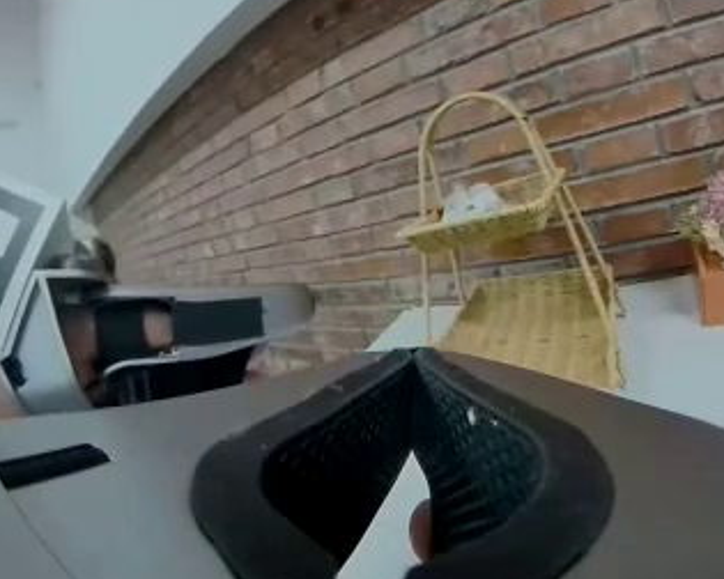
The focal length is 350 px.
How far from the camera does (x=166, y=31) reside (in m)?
0.660

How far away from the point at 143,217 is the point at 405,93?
4.667 ft

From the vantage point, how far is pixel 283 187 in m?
0.818

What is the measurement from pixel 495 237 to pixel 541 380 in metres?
0.247

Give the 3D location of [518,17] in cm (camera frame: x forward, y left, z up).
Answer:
(37.2, -22.9, 39.5)

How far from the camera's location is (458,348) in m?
0.472

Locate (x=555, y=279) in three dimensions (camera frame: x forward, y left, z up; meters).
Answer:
(0.487, -0.291, 0.004)

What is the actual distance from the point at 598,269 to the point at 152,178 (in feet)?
4.943

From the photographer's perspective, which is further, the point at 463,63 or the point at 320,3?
the point at 320,3

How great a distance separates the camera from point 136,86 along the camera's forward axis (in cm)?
83.9

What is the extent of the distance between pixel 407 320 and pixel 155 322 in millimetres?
568

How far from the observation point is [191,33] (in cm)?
60.6

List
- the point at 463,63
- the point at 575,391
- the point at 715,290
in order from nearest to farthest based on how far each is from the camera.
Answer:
the point at 575,391
the point at 715,290
the point at 463,63

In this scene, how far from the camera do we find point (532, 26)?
1.209 feet

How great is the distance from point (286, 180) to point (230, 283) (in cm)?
49.7

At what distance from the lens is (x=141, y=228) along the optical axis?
1.533 m

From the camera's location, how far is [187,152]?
40.82 inches

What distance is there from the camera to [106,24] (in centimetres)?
86.4

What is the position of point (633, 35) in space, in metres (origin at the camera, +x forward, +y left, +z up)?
(0.297, -0.371, 0.326)

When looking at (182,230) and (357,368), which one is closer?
(357,368)

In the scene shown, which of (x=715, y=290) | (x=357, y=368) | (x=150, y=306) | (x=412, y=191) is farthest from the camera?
(x=412, y=191)

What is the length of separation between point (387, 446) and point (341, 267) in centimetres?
71.2
